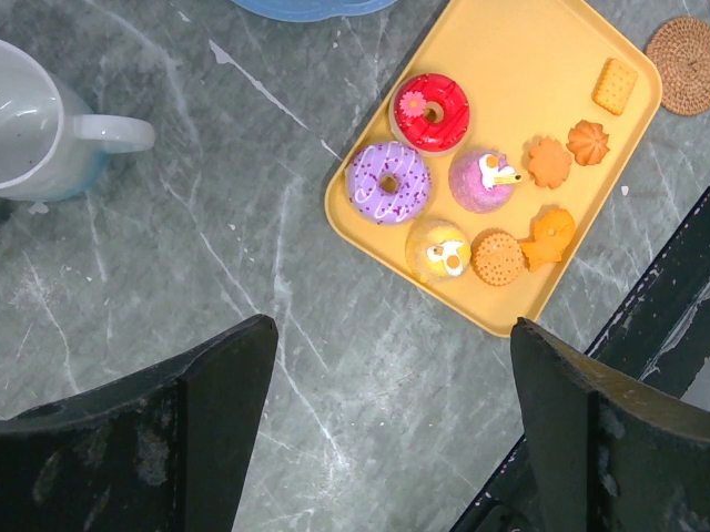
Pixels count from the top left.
If the camera had to face away from the white mug at column 28, row 144, which way would it rotate, right or left?
A) left B) right
B) right
Pushed sideways the short way to the frame's border, which border does the white mug at column 28, row 144 hit, right or left?
A) left B) right
A) left
